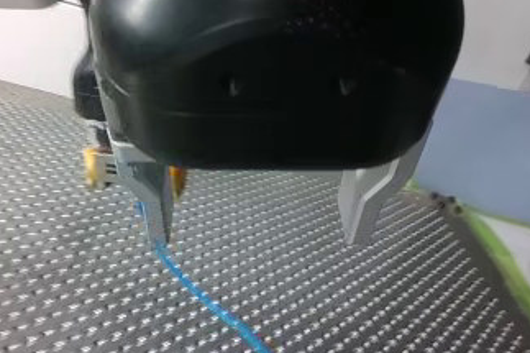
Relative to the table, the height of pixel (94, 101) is 19.3cm.
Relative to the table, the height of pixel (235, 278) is 0.0cm.
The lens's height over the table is 31.0cm.
